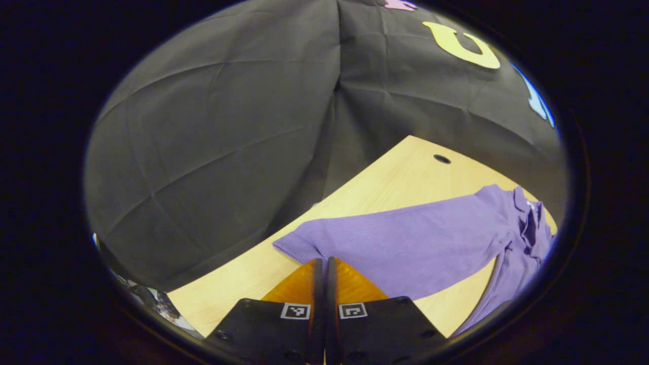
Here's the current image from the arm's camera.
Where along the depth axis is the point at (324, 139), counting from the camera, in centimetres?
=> About 83.6 cm.
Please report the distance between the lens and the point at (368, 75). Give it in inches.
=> About 23.8 in.
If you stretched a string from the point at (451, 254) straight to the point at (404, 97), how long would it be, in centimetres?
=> About 72.4 cm.
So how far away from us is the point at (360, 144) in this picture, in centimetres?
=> About 87.7 cm.
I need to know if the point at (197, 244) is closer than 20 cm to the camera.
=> No.
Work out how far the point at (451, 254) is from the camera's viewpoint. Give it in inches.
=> About 5.7 in.
